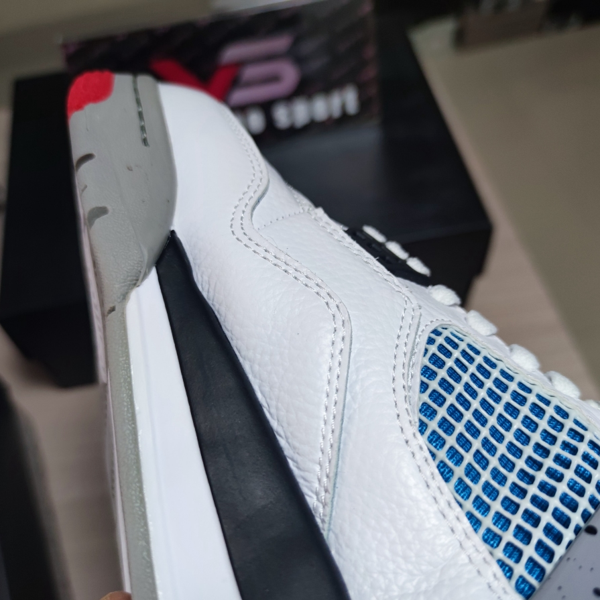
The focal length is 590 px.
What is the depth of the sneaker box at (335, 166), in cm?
52.1
